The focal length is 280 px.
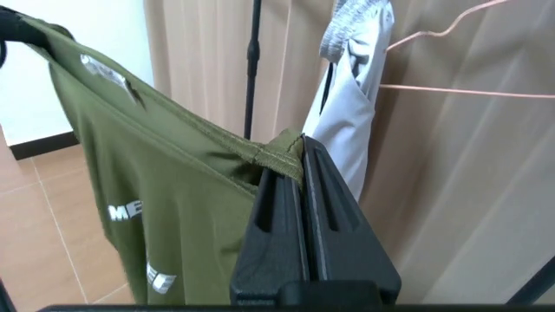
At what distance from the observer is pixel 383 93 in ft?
2.386

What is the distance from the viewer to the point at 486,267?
740mm

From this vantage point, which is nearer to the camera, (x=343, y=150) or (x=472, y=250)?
(x=343, y=150)

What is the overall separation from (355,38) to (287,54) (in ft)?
1.802

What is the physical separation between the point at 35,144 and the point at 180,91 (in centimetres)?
94.1

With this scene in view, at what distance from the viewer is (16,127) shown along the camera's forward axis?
59.17 inches

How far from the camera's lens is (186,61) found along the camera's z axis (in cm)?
126.9

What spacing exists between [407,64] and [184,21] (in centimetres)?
89.8

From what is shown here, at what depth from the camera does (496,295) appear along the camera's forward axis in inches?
29.54

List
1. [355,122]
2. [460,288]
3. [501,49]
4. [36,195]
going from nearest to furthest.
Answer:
[355,122] < [501,49] < [460,288] < [36,195]

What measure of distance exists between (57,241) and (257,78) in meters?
1.059

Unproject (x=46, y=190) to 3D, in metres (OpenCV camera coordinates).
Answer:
(-1.139, 0.153, 1.365)

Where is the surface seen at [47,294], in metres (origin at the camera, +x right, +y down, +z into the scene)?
(-0.809, 0.476, 0.975)

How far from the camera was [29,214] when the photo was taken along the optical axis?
1247mm

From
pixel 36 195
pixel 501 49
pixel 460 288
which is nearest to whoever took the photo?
pixel 501 49

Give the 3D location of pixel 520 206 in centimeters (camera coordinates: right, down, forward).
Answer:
(55.4, 10.8, 62.8)

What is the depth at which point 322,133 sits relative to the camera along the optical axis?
0.428 metres

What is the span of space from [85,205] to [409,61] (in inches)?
56.90

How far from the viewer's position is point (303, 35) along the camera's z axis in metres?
0.834

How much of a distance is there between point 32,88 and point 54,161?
0.403 m

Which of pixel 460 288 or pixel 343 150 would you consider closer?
pixel 343 150

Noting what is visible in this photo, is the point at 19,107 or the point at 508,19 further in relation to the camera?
the point at 19,107

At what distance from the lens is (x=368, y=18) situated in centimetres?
38.9
